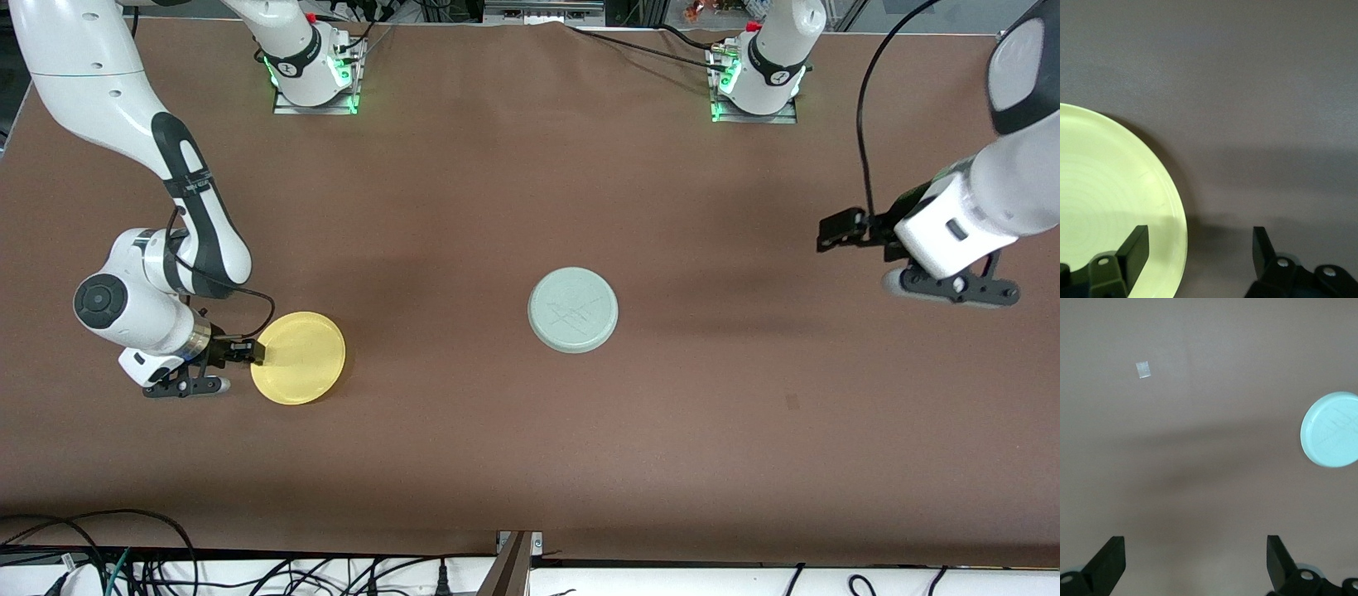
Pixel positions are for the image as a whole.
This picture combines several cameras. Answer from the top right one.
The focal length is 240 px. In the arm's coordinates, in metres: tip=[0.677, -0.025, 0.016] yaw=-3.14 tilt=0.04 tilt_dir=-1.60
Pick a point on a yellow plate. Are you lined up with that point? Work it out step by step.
Yellow plate: pixel (1080, 198)
Spot straight below the gripper: (1204, 227)
Error right in the picture: about -0.089 m
Error up in the picture: about 0.024 m
Picture right, in the arm's axes = (cos(yaw), sin(yaw)) = (cos(-3.14), sin(-3.14)) = (-1.000, -0.002)
Picture up, in the arm's axes = (-sin(yaw), cos(yaw)) = (0.002, -1.000)
Move = error right * picture right + error up * picture up = -0.089 * (-1.000, -0.002) + 0.024 * (0.002, -1.000) = (0.089, -0.024) m
Goal = tip + move = (0.677, -0.025) + (0.089, -0.024) = (0.766, -0.049) m
Length of the move = sqrt(0.089^2 + (-0.024)^2) = 0.092 m
Lined up (within 0.02 m)? 0.092 >= 0.02, so no
